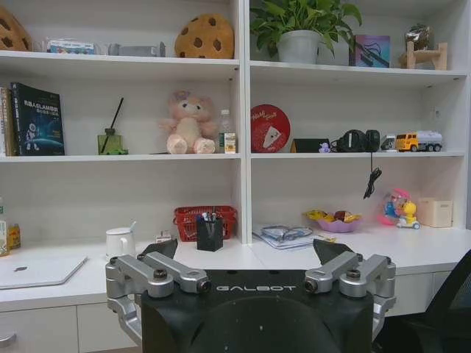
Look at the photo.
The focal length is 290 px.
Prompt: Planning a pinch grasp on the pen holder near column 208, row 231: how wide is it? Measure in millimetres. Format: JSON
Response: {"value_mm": 92}

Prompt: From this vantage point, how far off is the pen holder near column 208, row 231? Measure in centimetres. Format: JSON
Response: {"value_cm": 99.3}

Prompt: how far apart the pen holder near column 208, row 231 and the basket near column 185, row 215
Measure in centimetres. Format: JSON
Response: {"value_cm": 13.9}

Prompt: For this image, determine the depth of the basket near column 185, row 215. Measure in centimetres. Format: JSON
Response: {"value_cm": 108.6}

